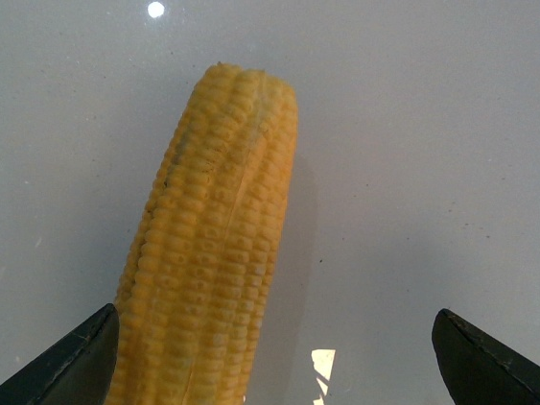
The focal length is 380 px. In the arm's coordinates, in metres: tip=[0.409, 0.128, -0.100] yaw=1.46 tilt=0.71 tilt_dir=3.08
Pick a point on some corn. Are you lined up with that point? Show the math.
Corn: pixel (210, 278)
Going straight down, the gripper lands at: (271, 318)
Error right in the image: about -0.017 m
Error up in the image: about 0.011 m
Image right, in the arm's axes = (cos(yaw), sin(yaw)) = (cos(1.46), sin(1.46)) = (0.111, 0.994)
Image up, in the arm's axes = (-sin(yaw), cos(yaw)) = (-0.994, 0.111)
Move = error right * image right + error up * image up = -0.017 * (0.111, 0.994) + 0.011 * (-0.994, 0.111) = (-0.013, -0.016) m
Goal = tip + move = (0.409, 0.128) + (-0.013, -0.016) = (0.396, 0.112) m
Length of the move = sqrt((-0.013)^2 + (-0.016)^2) = 0.021 m
Lined up (within 0.02 m)? 0.021 >= 0.02, so no
